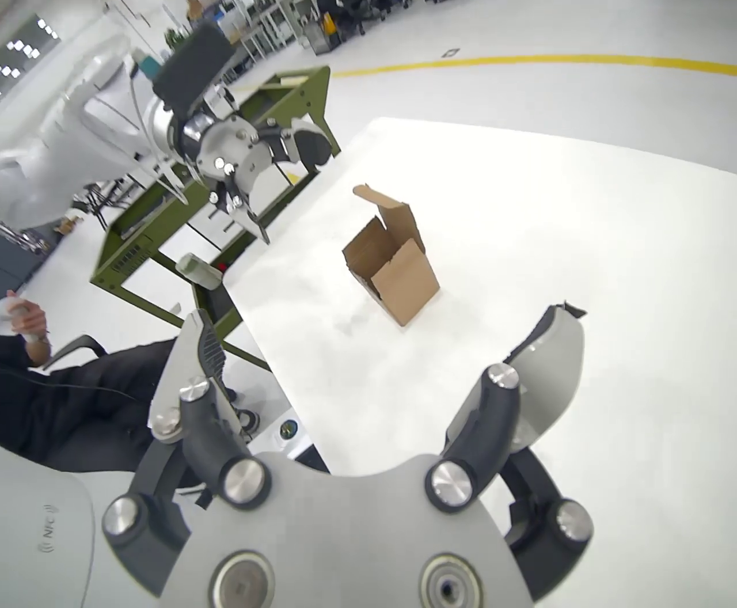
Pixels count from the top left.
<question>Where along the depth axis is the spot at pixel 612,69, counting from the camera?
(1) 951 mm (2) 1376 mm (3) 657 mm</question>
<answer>2</answer>
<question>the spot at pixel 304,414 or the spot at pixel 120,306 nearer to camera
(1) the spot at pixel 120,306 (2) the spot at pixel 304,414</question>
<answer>2</answer>
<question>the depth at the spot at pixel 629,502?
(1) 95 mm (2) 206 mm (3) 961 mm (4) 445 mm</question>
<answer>2</answer>
